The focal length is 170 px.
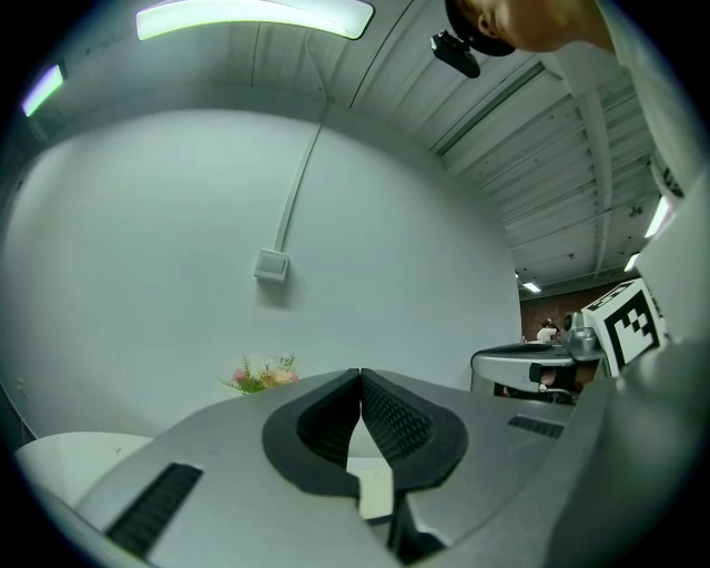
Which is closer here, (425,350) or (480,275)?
(425,350)

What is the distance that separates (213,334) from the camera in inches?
15.10

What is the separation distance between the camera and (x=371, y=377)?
98 millimetres

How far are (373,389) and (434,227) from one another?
0.934 m

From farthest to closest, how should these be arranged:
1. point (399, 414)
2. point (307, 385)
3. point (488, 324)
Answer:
point (488, 324), point (307, 385), point (399, 414)

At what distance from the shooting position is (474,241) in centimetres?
100.9

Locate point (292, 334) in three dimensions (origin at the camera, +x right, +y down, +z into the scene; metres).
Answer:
(-0.192, 0.147, 0.475)

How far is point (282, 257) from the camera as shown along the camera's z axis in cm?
46.5

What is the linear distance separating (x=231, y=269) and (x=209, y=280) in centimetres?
7.6

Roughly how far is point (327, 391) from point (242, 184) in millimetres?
714

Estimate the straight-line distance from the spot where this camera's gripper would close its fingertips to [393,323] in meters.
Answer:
0.533

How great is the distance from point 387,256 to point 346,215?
23.3cm

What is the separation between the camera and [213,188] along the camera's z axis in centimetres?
44.5

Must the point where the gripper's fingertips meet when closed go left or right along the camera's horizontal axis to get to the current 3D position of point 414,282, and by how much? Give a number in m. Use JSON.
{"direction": "right", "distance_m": 0.241}

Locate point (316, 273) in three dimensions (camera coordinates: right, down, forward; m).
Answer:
(-0.131, -0.040, 0.543)

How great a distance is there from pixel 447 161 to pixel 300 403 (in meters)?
1.655

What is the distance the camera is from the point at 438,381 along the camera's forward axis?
0.657 meters

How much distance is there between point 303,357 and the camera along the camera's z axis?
1.553ft

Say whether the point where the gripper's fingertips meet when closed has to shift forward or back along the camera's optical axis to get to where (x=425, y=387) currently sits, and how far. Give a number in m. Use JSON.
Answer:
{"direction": "back", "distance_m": 0.030}

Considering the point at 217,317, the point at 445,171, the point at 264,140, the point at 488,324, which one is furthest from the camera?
the point at 445,171

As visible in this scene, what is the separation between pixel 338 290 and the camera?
1.842 feet

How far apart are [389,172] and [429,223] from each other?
35.3 cm

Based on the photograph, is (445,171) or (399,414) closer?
(399,414)

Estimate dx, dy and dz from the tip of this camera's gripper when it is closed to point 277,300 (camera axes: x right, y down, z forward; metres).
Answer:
(-0.245, -0.009, 0.368)

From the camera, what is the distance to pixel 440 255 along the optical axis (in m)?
0.812

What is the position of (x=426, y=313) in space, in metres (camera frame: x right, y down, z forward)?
(0.306, 0.122, 0.696)

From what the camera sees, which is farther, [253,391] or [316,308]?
[316,308]
